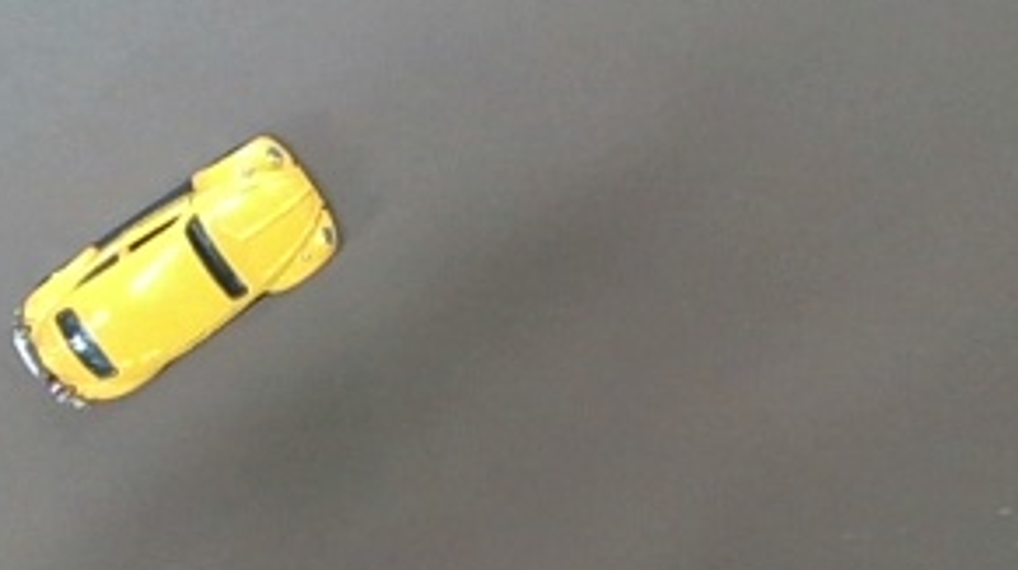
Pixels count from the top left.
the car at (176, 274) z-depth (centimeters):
42.8
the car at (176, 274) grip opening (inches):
1.7
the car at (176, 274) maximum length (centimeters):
11.3
